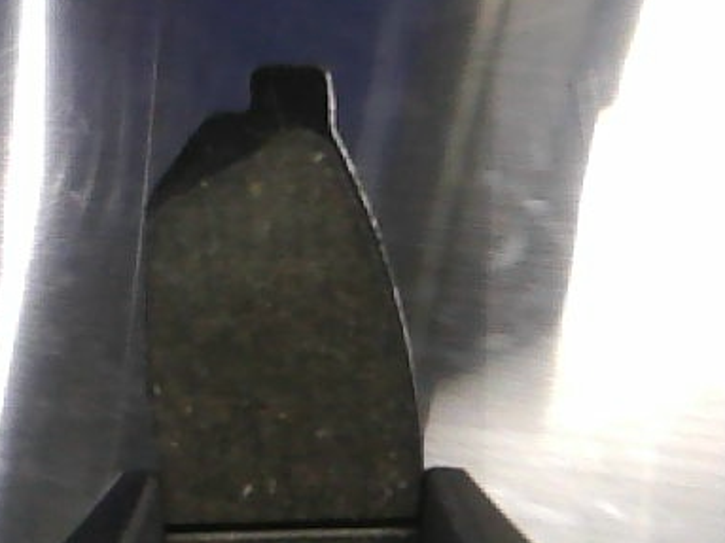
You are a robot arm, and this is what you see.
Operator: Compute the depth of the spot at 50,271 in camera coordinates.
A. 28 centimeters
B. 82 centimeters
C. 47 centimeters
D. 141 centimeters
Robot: A. 28 centimeters
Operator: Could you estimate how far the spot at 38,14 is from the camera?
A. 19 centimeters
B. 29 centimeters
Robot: B. 29 centimeters
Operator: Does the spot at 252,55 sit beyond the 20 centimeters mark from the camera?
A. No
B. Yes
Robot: B. Yes
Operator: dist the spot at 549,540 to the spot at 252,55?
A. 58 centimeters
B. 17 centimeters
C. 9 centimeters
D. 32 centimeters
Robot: B. 17 centimeters
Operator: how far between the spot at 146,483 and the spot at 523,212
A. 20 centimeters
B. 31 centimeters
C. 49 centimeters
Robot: A. 20 centimeters
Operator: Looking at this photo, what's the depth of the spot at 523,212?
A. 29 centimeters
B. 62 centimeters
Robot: A. 29 centimeters
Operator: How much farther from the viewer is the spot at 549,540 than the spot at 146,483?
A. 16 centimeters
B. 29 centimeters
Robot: A. 16 centimeters
